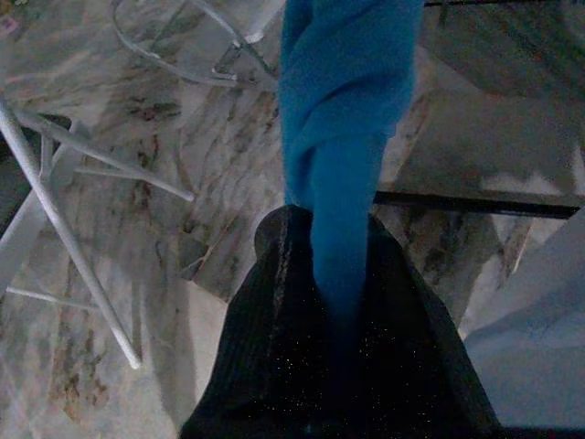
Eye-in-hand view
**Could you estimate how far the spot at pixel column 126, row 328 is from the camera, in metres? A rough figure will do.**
I'd say 0.83 m.

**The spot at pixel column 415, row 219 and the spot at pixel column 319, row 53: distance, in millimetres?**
They're about 766 mm apart.

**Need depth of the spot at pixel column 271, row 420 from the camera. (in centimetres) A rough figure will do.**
6 cm, roughly.

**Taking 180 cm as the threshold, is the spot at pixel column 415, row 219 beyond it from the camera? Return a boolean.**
False

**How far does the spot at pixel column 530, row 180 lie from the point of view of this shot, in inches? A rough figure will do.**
It's 30 in away.

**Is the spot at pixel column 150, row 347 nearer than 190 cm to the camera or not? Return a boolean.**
True

